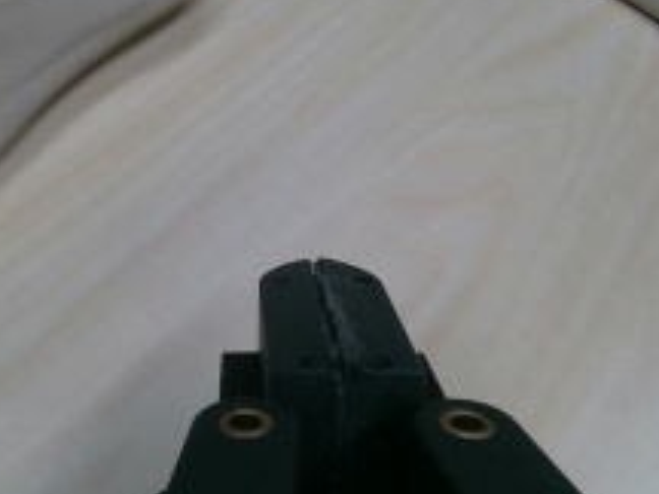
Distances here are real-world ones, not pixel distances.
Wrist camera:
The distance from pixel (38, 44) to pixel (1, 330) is 9.2 cm.
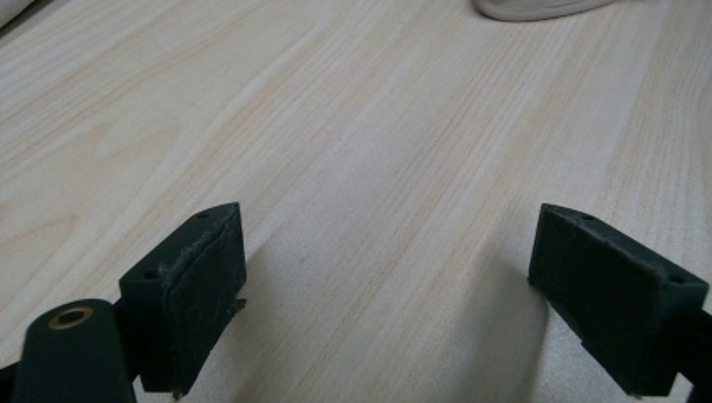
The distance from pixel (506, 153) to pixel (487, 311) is 5.5 cm.
